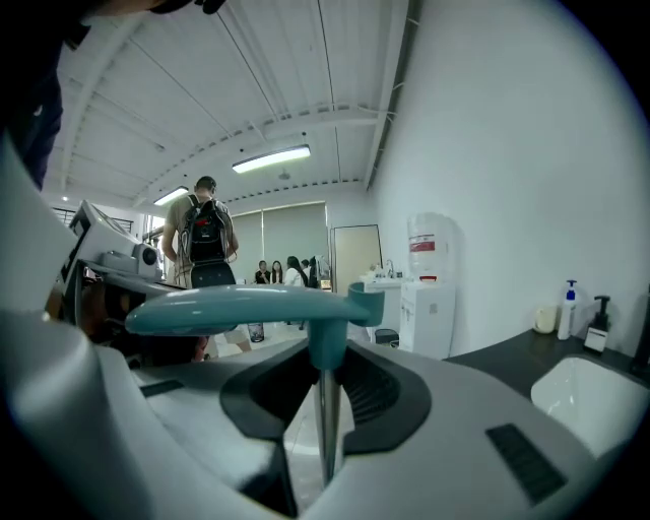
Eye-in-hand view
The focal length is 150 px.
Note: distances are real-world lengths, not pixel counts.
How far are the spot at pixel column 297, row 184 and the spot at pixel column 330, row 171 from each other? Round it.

That's roughly 0.9 m.

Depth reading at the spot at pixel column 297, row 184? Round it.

Its depth is about 3.5 m.

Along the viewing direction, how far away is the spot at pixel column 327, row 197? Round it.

About 3.6 m.

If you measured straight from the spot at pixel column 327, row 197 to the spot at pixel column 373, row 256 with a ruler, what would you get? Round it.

About 1.8 m.

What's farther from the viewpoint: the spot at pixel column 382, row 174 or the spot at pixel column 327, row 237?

The farther one is the spot at pixel column 327, row 237.

